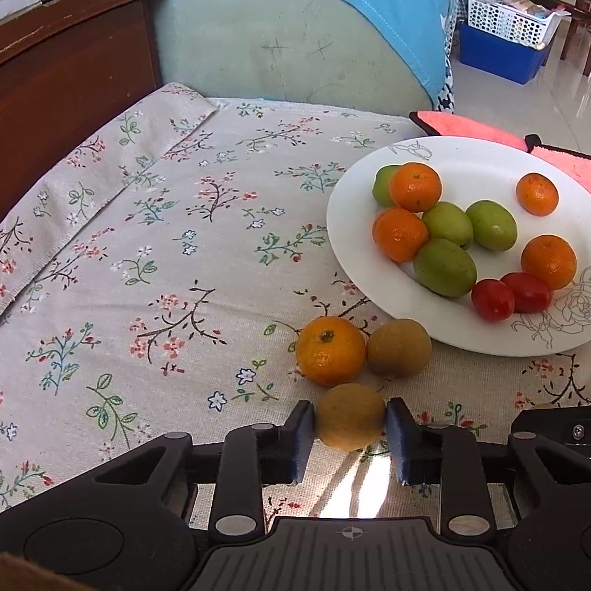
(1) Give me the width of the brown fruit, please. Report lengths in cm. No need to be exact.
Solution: About 3 centimeters
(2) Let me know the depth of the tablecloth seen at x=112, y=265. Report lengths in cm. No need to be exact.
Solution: About 23 centimeters
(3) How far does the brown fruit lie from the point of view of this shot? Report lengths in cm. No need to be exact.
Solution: About 18 centimeters
